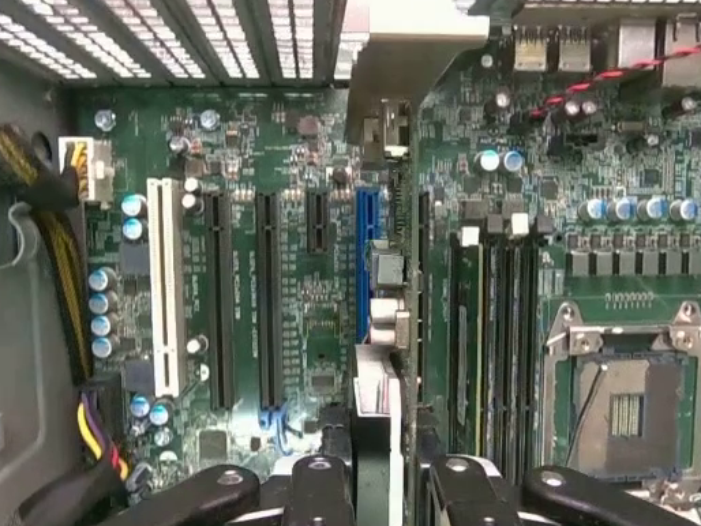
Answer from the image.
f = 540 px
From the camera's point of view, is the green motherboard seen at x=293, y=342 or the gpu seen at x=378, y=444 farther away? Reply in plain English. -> Farther: the green motherboard
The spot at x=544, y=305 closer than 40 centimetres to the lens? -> yes
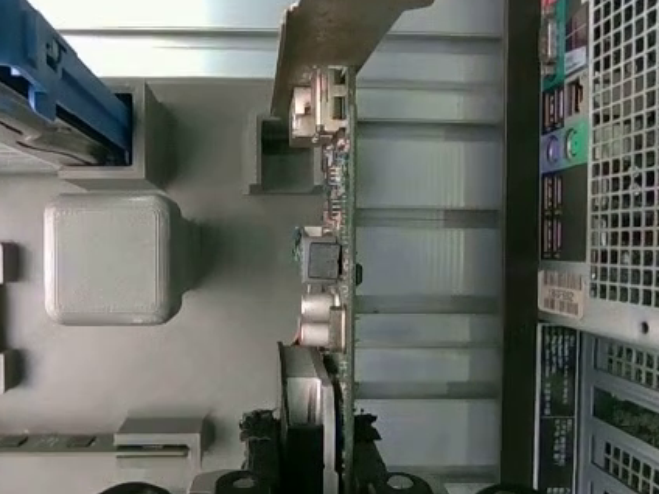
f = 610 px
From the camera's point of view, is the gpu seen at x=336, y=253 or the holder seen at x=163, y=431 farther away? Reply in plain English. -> Farther: the holder
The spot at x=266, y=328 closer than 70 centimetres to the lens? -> yes
